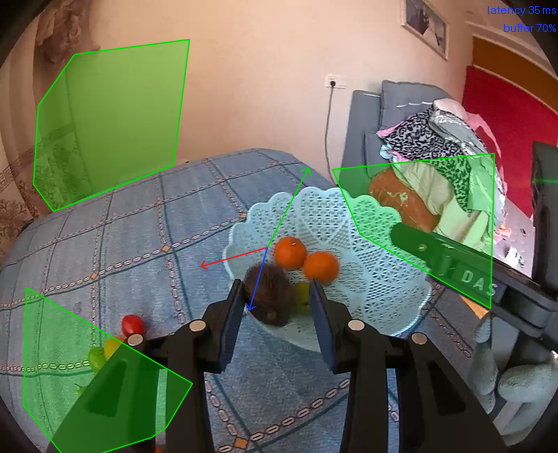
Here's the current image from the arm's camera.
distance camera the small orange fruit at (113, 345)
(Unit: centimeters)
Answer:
Approximately 13.8 cm.
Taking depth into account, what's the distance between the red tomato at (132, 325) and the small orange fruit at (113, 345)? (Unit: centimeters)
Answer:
Approximately 3.4 cm.
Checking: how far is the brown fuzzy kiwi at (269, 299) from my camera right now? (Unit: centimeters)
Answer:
Approximately 10.4 cm.
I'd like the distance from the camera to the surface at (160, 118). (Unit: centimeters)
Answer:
Approximately 83.7 cm.
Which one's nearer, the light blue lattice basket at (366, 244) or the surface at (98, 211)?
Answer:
The light blue lattice basket at (366, 244).
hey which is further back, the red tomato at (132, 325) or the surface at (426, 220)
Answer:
The surface at (426, 220).
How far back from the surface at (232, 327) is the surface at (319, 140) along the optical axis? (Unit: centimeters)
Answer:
Approximately 128.3 cm.
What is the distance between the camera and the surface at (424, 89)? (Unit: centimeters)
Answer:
Approximately 114.1 cm.
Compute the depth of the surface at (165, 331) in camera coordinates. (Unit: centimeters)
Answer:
Approximately 18.6 cm.
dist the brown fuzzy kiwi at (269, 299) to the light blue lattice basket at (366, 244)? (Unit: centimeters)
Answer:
Approximately 20.0 cm.
